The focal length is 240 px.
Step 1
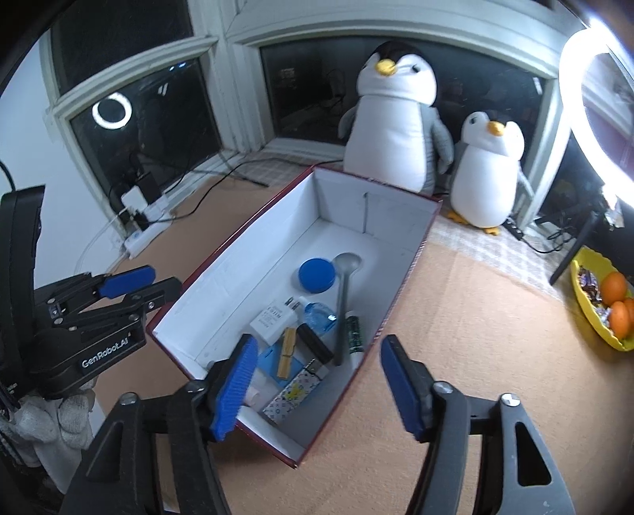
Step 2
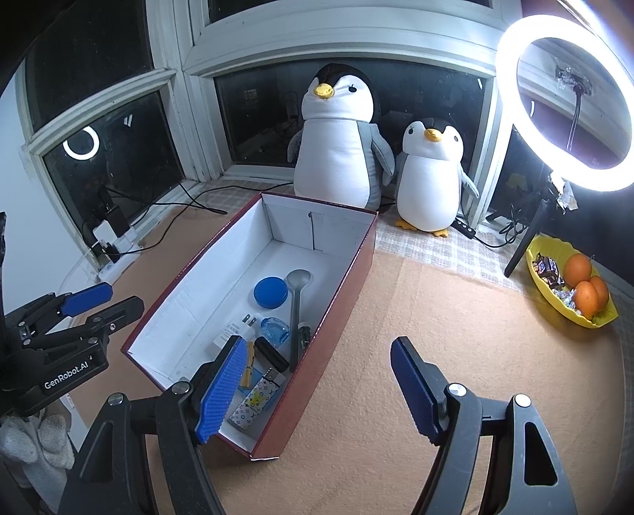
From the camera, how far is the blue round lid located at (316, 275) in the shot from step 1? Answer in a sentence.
Seen from the camera, the blue round lid located at (316, 275) in the shot from step 1 lies at a depth of 31.9 centimetres.

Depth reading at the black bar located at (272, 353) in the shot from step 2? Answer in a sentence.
The range from the camera to the black bar located at (272, 353) in the shot from step 2 is 28.1 centimetres.

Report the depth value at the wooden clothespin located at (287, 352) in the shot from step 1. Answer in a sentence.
The estimated depth of the wooden clothespin located at (287, 352) in the shot from step 1 from the camera is 25.4 centimetres.

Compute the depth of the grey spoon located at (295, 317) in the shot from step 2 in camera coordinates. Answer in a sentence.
Looking through the camera, the grey spoon located at (295, 317) in the shot from step 2 is about 32.5 centimetres away.

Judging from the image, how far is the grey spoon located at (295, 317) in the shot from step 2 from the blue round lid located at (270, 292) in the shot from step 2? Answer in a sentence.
The estimated distance from the blue round lid located at (270, 292) in the shot from step 2 to the grey spoon located at (295, 317) in the shot from step 2 is 5.2 centimetres.

